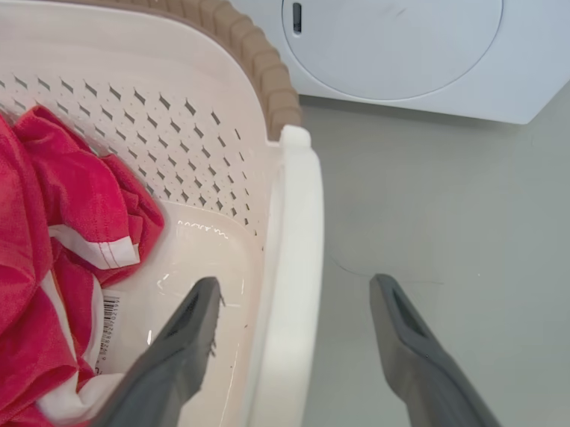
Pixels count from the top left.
The distance from the camera to the surface at (433, 81) exceeds that to the round door at (401, 30) by 3 centimeters.
The camera sees the surface at (326, 27) at a depth of 20 centimeters.
The surface at (367, 416) appears at a camera distance of 21 centimeters.
The surface at (340, 277) appears at a camera distance of 23 centimeters.
The distance between the lens and the surface at (359, 91) is 24 centimeters.
